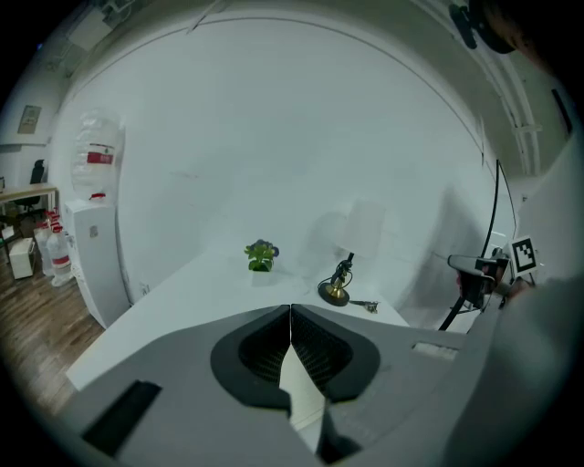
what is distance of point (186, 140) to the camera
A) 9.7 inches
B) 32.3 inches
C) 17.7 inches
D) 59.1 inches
C

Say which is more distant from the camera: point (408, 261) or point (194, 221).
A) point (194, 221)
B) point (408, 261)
B

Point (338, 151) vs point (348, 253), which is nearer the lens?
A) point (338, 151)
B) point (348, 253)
A

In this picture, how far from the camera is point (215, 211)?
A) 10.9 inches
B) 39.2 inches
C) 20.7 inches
C

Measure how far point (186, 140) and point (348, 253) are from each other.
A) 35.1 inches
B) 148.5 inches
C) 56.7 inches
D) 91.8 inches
A

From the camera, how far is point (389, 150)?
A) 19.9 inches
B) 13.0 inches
A

